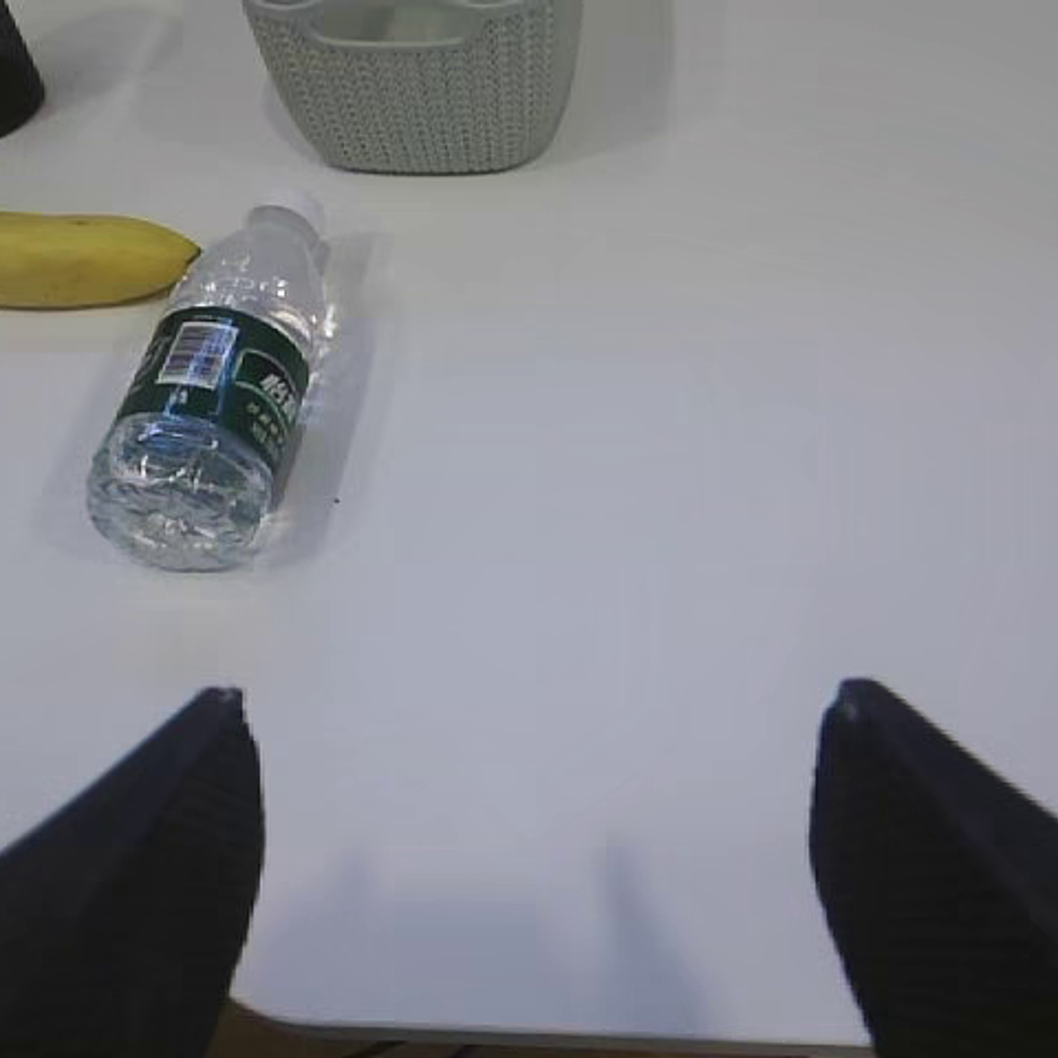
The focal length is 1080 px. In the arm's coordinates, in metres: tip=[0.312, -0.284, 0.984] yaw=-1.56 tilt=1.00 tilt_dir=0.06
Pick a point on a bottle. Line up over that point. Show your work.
Bottle: at (221, 386)
Where the gripper would land: (569, 996)
Gap right in the image ≈ -0.116 m
Gap up in the image ≈ 0.194 m
Image right, in the arm's axes = (cos(yaw), sin(yaw)) = (cos(-1.56), sin(-1.56)) = (0.011, -1.000)
Image up, in the arm's axes = (-sin(yaw), cos(yaw)) = (1.000, 0.011)
Move = gap right × image right + gap up × image up = -0.116 × (0.011, -1.000) + 0.194 × (1.000, 0.011) = (0.193, 0.118) m
New position = tip + move = (0.312, -0.284) + (0.193, 0.118) = (0.505, -0.166) m
Distance to move = √(0.193² + 0.118²) = 0.226 m
Already lined up (within 0.02 m)? 0.226 ≥ 0.02, so no
